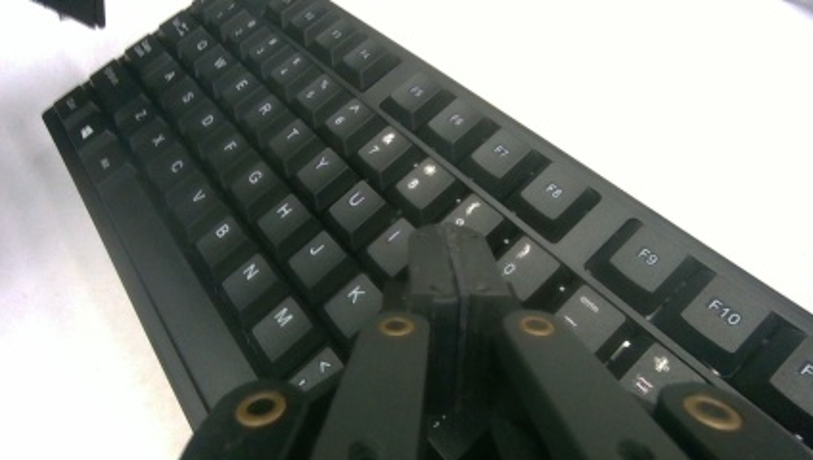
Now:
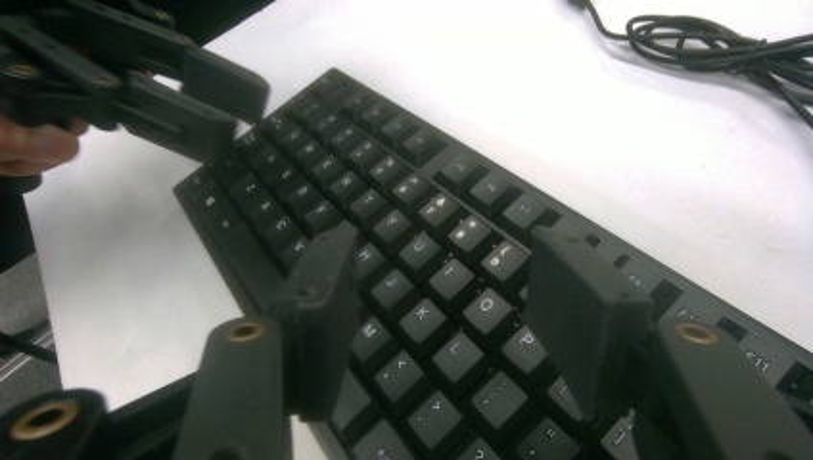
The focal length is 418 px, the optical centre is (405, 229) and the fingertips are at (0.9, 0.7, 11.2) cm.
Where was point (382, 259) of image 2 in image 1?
[306, 217]
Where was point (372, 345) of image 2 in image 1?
[286, 339]
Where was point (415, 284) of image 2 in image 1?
[348, 253]
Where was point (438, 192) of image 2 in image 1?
[385, 125]
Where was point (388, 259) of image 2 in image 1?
[315, 217]
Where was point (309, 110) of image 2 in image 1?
[224, 10]
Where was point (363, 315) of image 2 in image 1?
[278, 294]
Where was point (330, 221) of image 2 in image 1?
[242, 162]
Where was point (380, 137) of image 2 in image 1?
[314, 48]
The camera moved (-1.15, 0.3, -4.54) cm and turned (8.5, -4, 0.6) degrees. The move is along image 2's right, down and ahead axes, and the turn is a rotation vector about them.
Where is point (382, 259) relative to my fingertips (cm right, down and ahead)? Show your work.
Same point in image 1: (306, 217)
Lens distortion: small
Corrected for the turn = (306, 217) rotated by (-8.5, 4, -0.6) degrees = (336, 280)
Shift in x = 336 - 382 = -46 px
Pixels from centre = 336 - 405 = -69 px
Depth = (focal length * move right - pixels from centre * move ahead) / shift = (418 * (-1.15) - (-69) * (-4.54)) / (-46) = (-480.7 - 313.26) / (-46) = -793.96 / (-46) = 17.3 cm
Right of the camera = (x - centre x) * depth / focal length = (382 - 405) * 17.3 / 418 = -1.0 cm
Down from the camera = (y - centre y) * depth / focal length = (259 - 229) * 17.3 / 418 = 1.2 cm
From the fingertips = (right, down, depth) - fingertips = (-1.0, 1.2, 17.3) - (0.9, 0.7, 11.2) = (-1.9, 0.5, 6.1) cm
Would closing now pinch that exact spot? no
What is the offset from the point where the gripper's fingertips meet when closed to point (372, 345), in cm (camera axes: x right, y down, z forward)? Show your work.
Same point in image 1: (286, 339)
Lens distortion: small
Corrected for the turn = (286, 339) rotated by (-8.5, 4, -0.6) degrees = (313, 407)
Shift in y = 407 - 345 = 62 px
Pixels from centre = 407 - 229 = 178 px
Depth = (focal length * move down - pixels from centre * move ahead) / shift = (418 * 0.3 - 178 * (-4.54)) / 62 = (125.4 - (-808.12)) / 62 = 933.52 / 62 = 15.1 cm
Right of the camera = (x - centre x) * depth / focal length = (372 - 405) * 15.1 / 418 = -1.2 cm
Down from the camera = (y - centre y) * depth / focal length = (345 - 229) * 15.1 / 418 = 4.2 cm
From the fingertips = (right, down, depth) - fingertips = (-1.2, 4.2, 15.1) - (0.9, 0.7, 11.2) = (-2.1, 3.5, 3.9) cm
Would closing now pinch that exact spot? no
